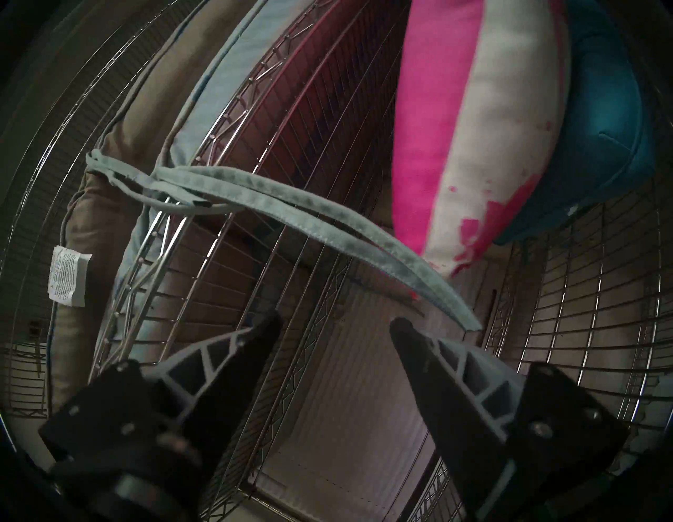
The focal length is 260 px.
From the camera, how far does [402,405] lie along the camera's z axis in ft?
2.066

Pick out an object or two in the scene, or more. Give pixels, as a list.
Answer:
- pale blue tie strap (329, 217)

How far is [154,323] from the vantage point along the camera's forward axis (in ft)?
0.605

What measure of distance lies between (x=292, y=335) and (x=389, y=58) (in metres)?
0.547

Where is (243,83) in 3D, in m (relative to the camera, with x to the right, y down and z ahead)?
(-0.073, -0.140, 0.187)

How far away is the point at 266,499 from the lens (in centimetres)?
48.0

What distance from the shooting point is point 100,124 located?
1.146 feet

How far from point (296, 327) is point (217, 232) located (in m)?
0.303

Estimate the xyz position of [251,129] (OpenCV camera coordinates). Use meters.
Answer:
(-0.069, -0.108, 0.205)

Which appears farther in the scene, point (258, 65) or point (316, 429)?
point (316, 429)

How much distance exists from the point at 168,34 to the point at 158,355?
57.0 centimetres

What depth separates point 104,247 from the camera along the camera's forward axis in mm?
236

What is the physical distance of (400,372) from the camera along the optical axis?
2.123ft

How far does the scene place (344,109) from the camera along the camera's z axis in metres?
0.352

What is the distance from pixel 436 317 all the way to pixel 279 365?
0.415 m

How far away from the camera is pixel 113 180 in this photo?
0.182 metres

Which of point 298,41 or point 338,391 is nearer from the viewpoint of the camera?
point 298,41
